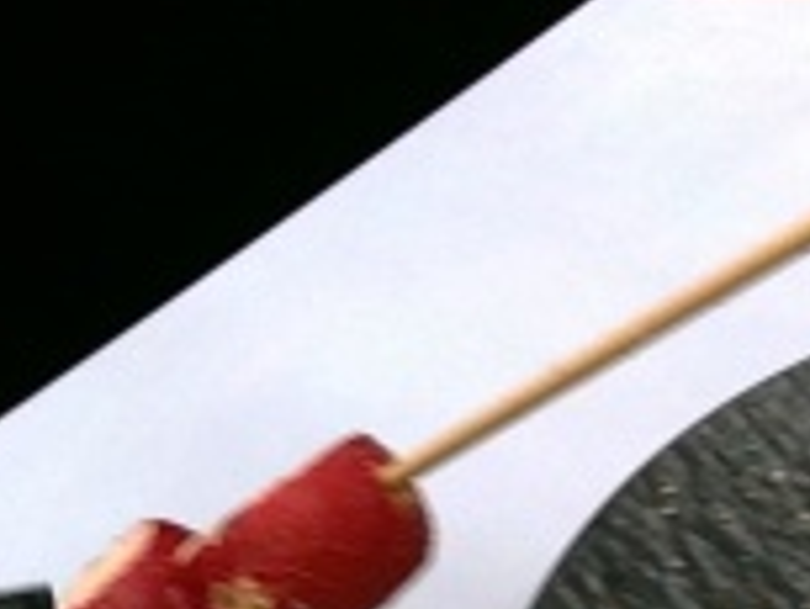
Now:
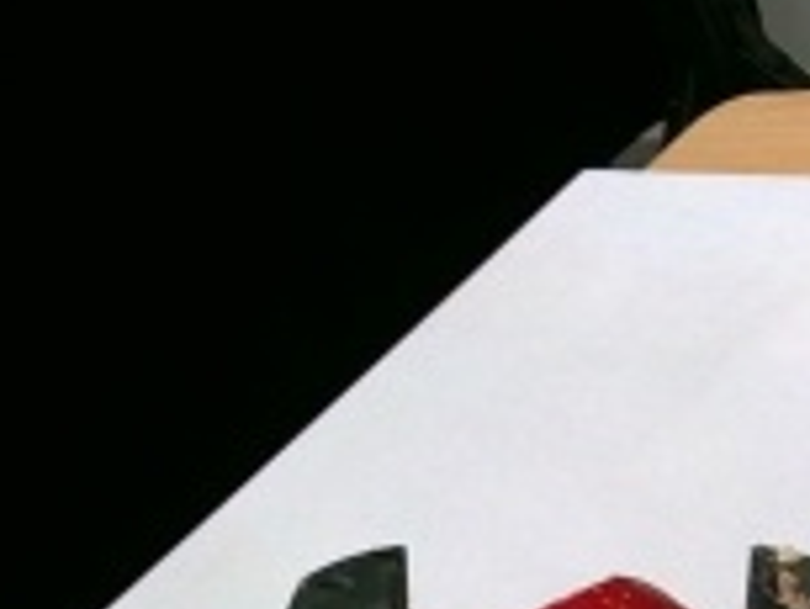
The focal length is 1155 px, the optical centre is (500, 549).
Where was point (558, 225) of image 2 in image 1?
[575, 37]
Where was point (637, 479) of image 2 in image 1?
[646, 259]
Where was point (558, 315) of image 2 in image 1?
[569, 116]
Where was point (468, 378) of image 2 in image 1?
[469, 171]
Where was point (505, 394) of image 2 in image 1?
[508, 184]
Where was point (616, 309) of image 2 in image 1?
[632, 111]
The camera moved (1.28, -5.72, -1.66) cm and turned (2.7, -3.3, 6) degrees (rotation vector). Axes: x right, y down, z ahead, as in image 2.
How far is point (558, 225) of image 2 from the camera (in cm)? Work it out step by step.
Same point in image 1: (575, 37)
Lens distortion: small
Without the rotation = (575, 37) rotated by (-2.7, 3.3, -6) degrees = (589, 90)
Shift in y = 90 - 225 = -135 px
Pixels from centre = 90 - 549 = -459 px
Depth = (focal length * move down - pixels from centre * move ahead) / shift = (1155 * (-5.72) - (-459) * (-1.66)) / (-135) = (-6606.6 - 761.94) / (-135) = -7368.54 / (-135) = 54.6 cm
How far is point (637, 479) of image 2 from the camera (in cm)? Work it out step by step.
Same point in image 1: (646, 259)
Lens distortion: small
Without the rotation = (646, 259) rotated by (-2.7, 3.3, -6) degrees = (684, 297)
Shift in y = 297 - 479 = -182 px
Pixels from centre = 297 - 549 = -252 px
Depth = (focal length * move down - pixels from centre * move ahead) / shift = (1155 * (-5.72) - (-252) * (-1.66)) / (-182) = (-6606.6 - 418.32) / (-182) = -7024.92 / (-182) = 38.6 cm
